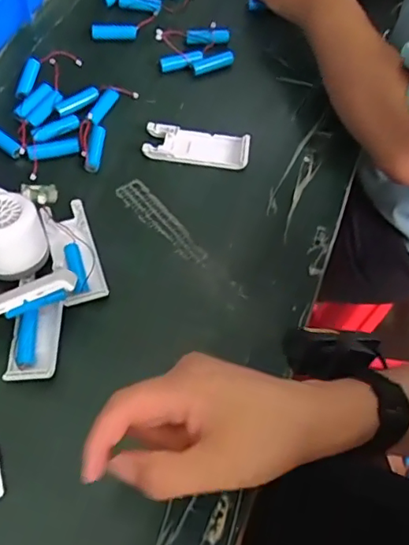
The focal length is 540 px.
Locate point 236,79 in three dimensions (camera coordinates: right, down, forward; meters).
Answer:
(0.037, -0.222, 0.634)

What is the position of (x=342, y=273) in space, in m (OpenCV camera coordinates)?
(0.194, 0.002, 0.763)

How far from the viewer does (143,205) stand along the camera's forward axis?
52.1 centimetres

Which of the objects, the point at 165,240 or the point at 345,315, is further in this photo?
the point at 345,315

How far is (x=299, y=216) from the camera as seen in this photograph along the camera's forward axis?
526mm

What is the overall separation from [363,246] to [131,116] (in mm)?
350

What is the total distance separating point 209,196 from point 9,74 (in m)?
0.266

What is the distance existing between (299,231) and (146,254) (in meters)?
0.149

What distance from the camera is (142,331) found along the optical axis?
1.503 ft

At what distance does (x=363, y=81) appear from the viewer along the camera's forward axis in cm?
47.4

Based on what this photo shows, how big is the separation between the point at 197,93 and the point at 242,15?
0.140 meters

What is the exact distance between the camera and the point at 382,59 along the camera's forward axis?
48.9 cm

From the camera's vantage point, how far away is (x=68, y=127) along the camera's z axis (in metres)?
0.552

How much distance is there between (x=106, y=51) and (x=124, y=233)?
0.822 ft

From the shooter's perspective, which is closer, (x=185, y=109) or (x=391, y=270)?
(x=185, y=109)

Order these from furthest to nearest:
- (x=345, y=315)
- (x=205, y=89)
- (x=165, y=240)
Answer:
(x=345, y=315), (x=205, y=89), (x=165, y=240)

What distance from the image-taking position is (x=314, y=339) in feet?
1.261

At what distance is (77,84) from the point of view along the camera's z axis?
23.31 inches

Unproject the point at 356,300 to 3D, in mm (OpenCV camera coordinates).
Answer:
(235, 44, 838)

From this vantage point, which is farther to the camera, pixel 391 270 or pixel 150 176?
pixel 391 270

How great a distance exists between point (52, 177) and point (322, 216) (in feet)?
0.871

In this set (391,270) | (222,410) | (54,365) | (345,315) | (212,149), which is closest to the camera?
(222,410)

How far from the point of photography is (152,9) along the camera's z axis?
0.660 m
